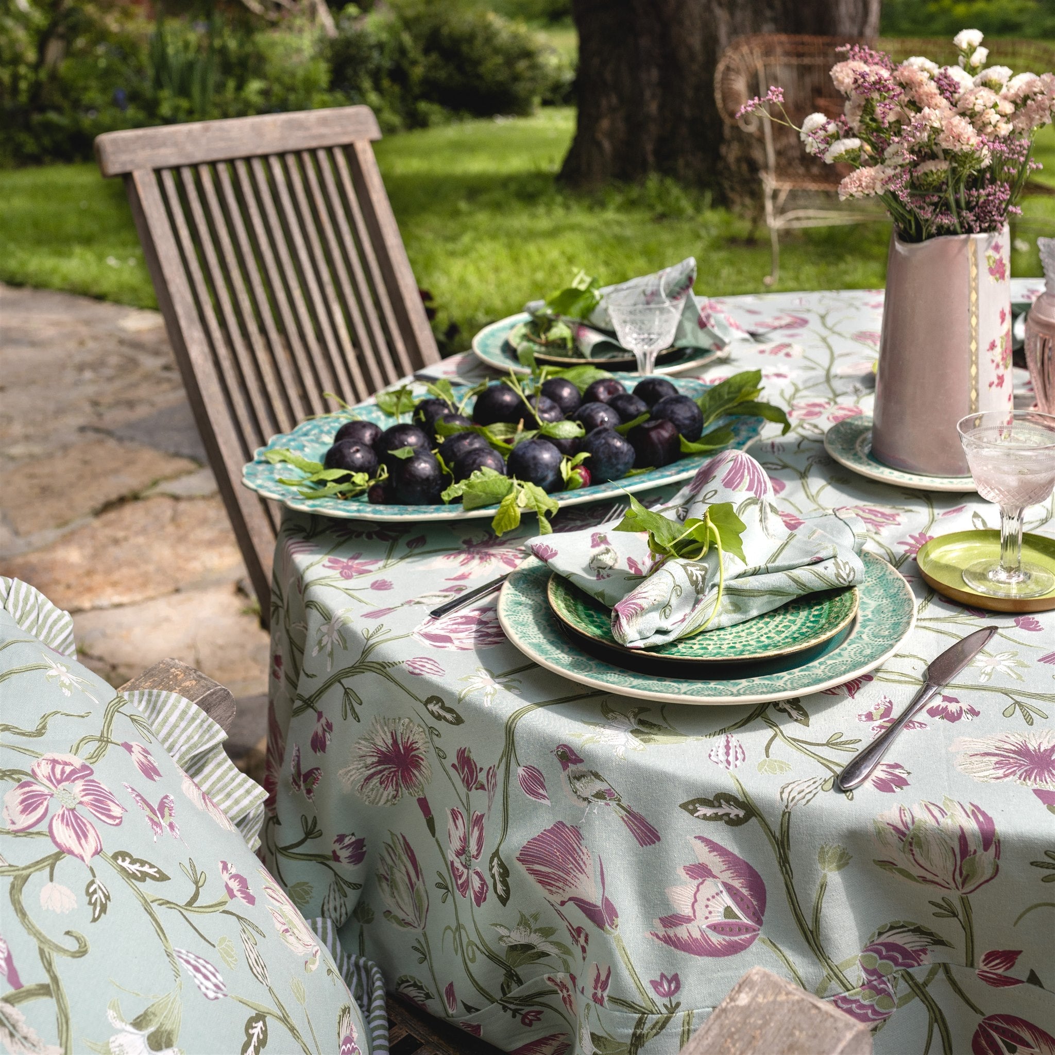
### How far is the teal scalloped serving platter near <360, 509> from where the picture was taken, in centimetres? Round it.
141

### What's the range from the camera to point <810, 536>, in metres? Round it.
1.24

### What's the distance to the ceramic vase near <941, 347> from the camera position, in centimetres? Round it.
140

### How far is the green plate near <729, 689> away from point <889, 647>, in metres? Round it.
0.12

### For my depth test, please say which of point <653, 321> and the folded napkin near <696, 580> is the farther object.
point <653, 321>

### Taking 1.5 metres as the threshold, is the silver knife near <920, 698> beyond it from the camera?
nope

